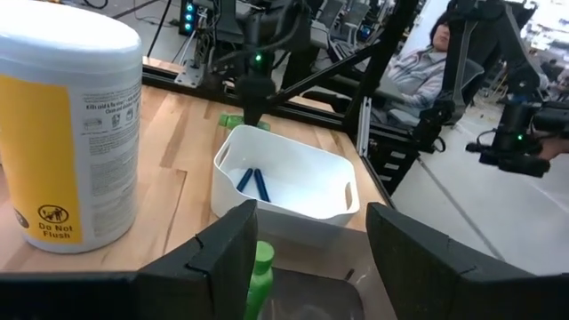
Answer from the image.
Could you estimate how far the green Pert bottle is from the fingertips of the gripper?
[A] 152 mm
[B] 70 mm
[A] 152 mm
